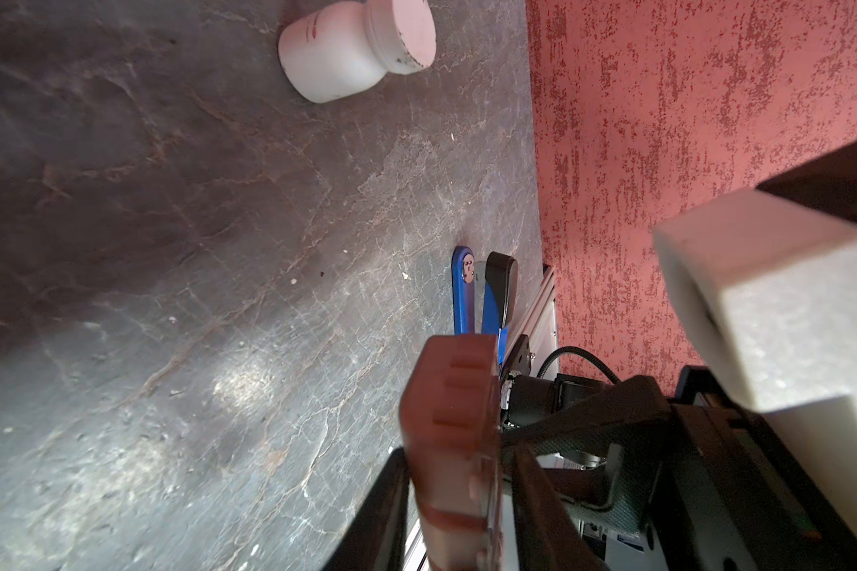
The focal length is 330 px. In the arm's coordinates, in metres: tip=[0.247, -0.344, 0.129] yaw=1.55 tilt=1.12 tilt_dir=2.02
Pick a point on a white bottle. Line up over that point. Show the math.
White bottle: at (354, 41)
Where the gripper would land: (229, 391)
Gap right in the picture ≈ 0.027 m
Gap up in the picture ≈ 0.146 m
Picture right, in the arm's axes = (cos(yaw), sin(yaw)) = (cos(1.55), sin(1.55)) = (0.021, 1.000)
Picture up, in the arm's axes = (-sin(yaw), cos(yaw)) = (-1.000, 0.021)
Move = gap right * picture right + gap up * picture up = 0.027 * (0.021, 1.000) + 0.146 * (-1.000, 0.021) = (-0.145, 0.030) m
Target = tip + move = (0.247, -0.344) + (-0.145, 0.030) = (0.102, -0.314) m
Distance to move = sqrt((-0.145)^2 + 0.030^2) = 0.148 m
Lined up already (within 0.02 m)? 0.148 >= 0.02, so no
